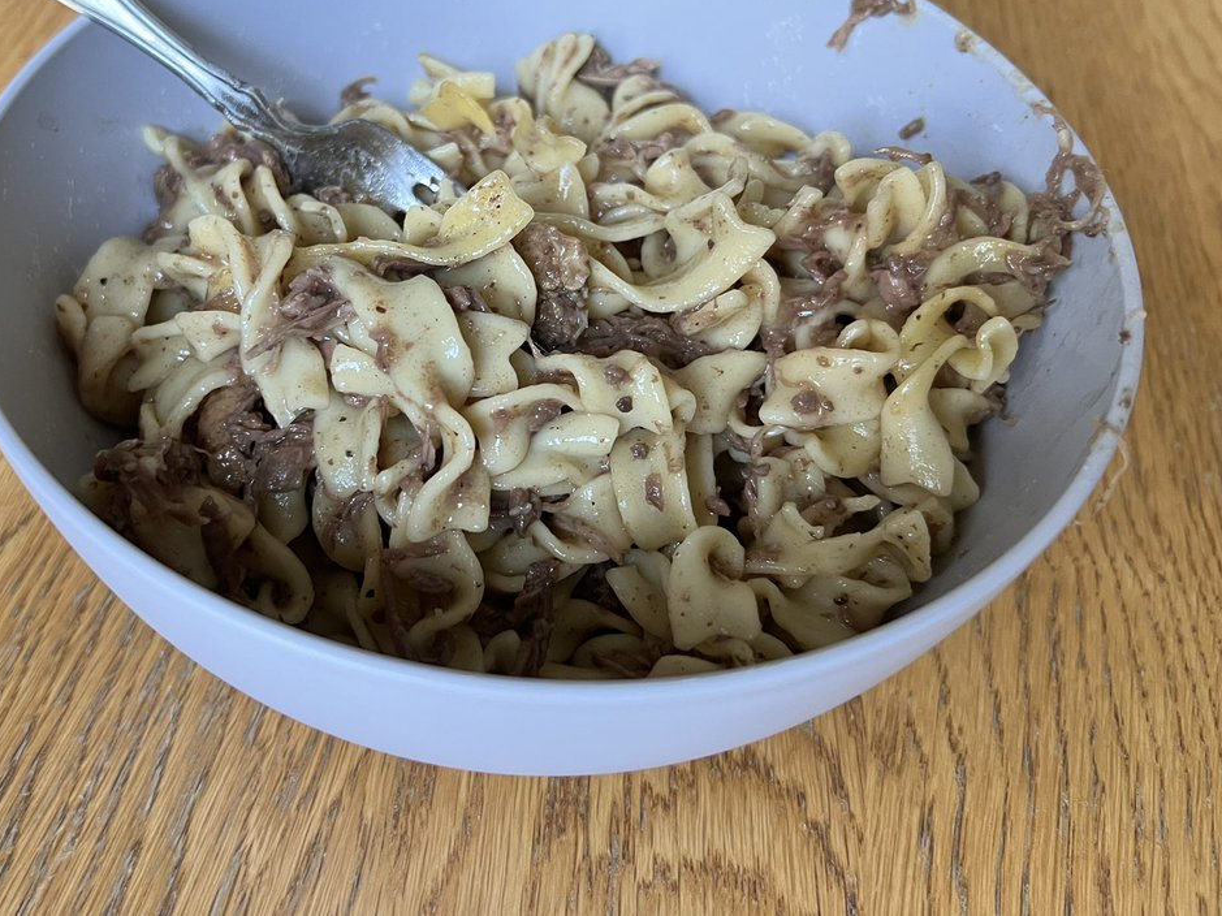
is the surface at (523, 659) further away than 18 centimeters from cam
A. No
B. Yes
B
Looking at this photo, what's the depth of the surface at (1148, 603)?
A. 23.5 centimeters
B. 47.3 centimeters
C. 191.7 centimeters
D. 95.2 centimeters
A
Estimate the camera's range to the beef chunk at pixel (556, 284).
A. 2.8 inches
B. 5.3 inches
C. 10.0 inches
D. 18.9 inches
C
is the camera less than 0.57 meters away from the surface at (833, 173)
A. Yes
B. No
A
